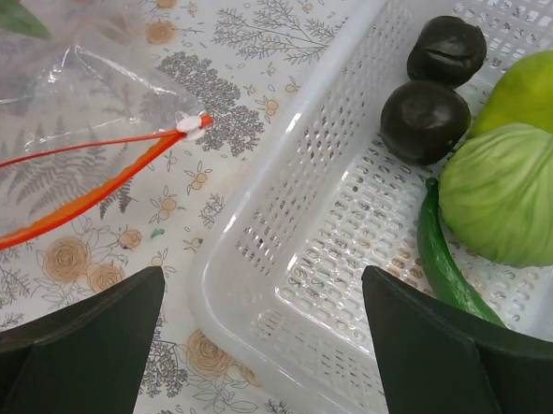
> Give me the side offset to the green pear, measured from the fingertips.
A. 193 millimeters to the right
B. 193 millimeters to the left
A
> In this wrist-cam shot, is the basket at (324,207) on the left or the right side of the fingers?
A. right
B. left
A
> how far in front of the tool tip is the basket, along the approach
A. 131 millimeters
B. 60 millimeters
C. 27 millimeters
A
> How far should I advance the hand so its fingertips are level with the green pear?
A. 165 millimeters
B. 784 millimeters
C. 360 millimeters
A
